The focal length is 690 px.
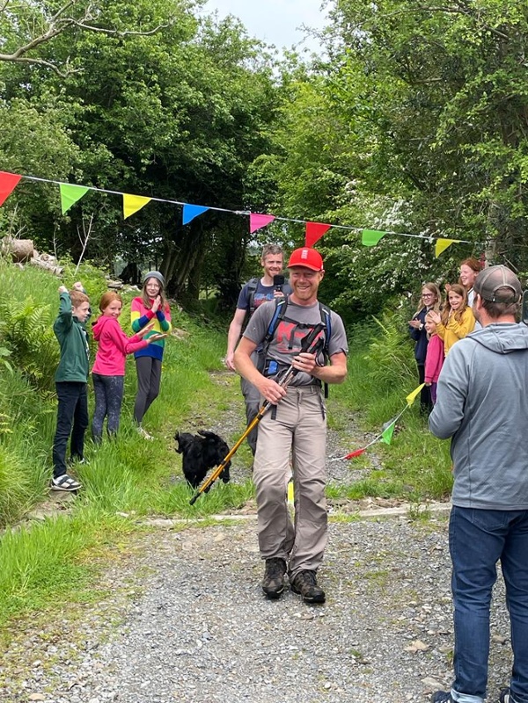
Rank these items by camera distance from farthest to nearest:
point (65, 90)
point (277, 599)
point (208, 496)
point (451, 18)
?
point (65, 90), point (451, 18), point (208, 496), point (277, 599)

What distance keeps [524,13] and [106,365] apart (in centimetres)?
569

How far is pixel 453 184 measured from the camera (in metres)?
9.32

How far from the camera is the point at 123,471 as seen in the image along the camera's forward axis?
21.0ft

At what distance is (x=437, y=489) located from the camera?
615 centimetres

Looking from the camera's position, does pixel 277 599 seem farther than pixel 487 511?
Yes

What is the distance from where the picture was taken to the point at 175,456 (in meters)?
7.61

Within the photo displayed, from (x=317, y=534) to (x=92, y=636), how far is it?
1.40 metres

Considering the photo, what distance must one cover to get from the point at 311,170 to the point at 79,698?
632 inches

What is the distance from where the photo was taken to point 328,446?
844 cm

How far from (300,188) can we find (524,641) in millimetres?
16372

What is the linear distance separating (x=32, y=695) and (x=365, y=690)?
4.99 ft

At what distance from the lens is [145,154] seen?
797 inches

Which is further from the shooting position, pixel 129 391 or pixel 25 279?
pixel 25 279

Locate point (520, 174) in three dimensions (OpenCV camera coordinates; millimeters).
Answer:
(2640, -1825, 7148)

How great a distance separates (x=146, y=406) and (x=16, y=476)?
2244 mm

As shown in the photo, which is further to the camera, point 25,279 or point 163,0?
point 163,0

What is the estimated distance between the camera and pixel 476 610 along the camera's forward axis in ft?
9.33

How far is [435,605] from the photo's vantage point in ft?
13.3

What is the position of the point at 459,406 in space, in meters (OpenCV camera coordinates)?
(0.81, 0.23, 2.89)

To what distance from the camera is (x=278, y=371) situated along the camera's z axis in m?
4.25

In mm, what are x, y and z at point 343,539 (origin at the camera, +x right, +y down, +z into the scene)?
(592, 1397, 5164)

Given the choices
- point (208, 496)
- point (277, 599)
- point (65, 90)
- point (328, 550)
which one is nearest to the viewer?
point (277, 599)
